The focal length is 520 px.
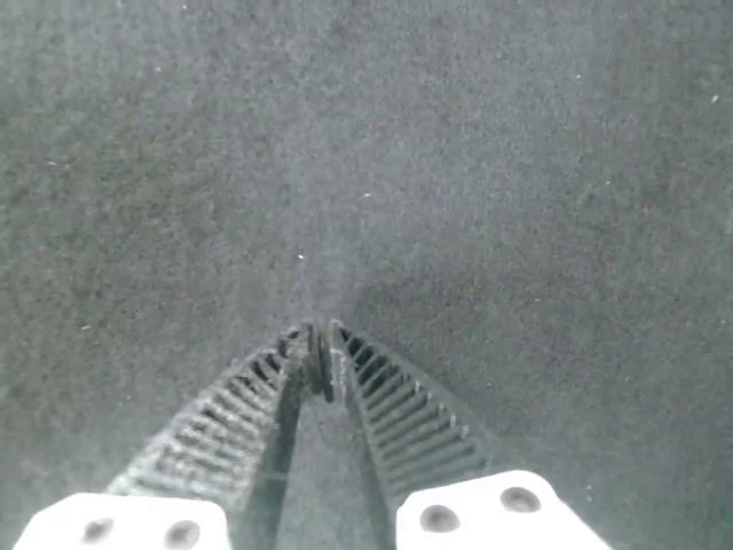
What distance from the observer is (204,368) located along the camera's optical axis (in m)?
0.147

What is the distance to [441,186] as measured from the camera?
0.473 ft

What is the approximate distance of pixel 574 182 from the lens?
14.4cm

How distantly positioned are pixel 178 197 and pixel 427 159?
7.0cm

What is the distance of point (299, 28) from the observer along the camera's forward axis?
142 mm

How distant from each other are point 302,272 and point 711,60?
12.7cm

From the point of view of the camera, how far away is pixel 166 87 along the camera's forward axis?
0.470 ft

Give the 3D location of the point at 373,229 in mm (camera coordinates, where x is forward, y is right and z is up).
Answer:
(145, 4, 10)

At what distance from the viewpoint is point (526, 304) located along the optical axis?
14.6 cm

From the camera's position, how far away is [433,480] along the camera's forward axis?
85 millimetres

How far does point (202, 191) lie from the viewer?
14.5 centimetres

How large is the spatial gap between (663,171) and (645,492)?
3.56 inches

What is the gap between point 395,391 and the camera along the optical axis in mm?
106

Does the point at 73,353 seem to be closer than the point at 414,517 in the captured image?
No

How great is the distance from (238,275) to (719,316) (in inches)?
5.32

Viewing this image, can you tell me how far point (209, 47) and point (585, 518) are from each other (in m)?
0.168

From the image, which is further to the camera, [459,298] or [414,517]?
[459,298]

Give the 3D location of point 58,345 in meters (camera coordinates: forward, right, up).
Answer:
(0.147, -0.085, -0.022)

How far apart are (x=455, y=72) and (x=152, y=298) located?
104 mm

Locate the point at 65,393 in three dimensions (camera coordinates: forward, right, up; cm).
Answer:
(14.8, -8.3, -3.6)

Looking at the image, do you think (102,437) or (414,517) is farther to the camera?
(102,437)
